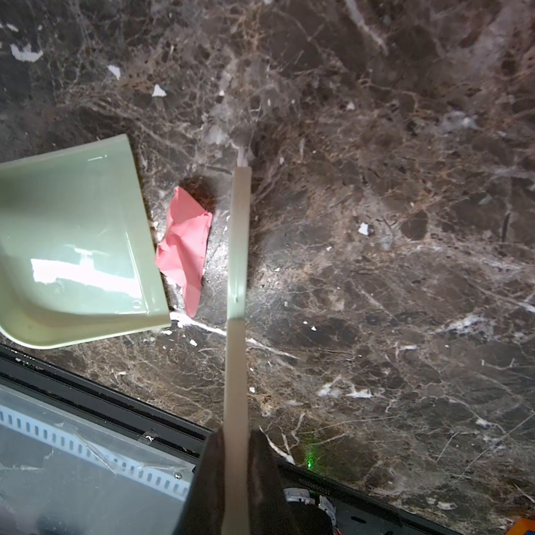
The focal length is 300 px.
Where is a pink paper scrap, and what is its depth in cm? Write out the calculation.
Pixel: (185, 241)
Edge pixels: (157, 247), (206, 255)
Size in pixels = √((206 − 157)² + (255 − 247)²) = 50 px
Real size ≈ 3.7 cm
Depth = focal length × real size / size in pixels = 300 × 3.7 / 50 = 22.2 cm
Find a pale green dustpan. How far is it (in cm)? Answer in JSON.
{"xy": [58, 241], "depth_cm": 22.1}
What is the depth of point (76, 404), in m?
0.33
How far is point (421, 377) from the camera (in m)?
0.23
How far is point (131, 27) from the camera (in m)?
0.17
